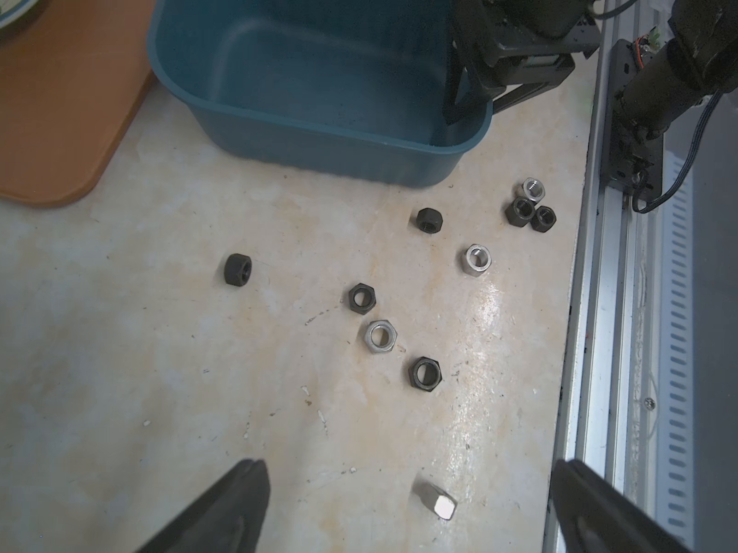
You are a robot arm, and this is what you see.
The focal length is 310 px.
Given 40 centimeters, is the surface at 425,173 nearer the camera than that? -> yes
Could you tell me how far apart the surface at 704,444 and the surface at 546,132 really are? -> Just about 32.0 centimeters.
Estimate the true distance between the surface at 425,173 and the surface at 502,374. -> I get 17.1 centimeters.
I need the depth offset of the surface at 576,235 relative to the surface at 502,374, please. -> by 4.7 centimeters
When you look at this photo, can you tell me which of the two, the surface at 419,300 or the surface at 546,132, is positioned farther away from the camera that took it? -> Looks like the surface at 546,132.
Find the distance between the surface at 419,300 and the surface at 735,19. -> They're about 32.1 centimeters apart.
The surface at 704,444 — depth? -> Maybe 24.5 centimeters.
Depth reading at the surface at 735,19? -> The depth is 22.3 centimeters.
